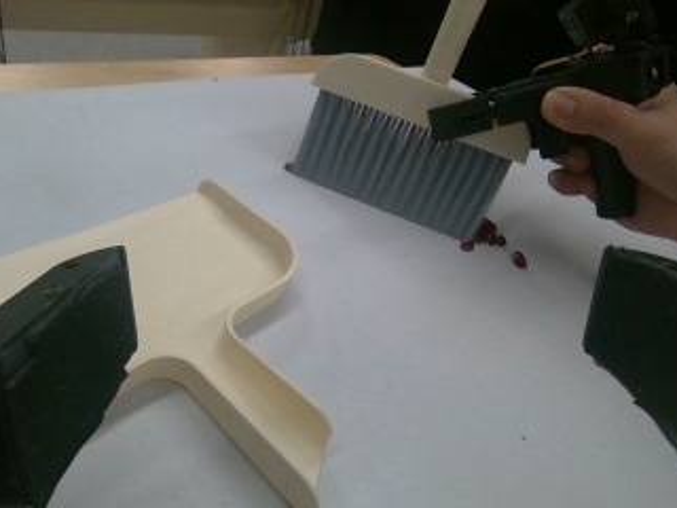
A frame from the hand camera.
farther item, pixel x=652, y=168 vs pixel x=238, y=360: Pixel x=652, y=168
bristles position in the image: x=396, y=168
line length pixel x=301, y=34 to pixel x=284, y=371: 73.5 inches
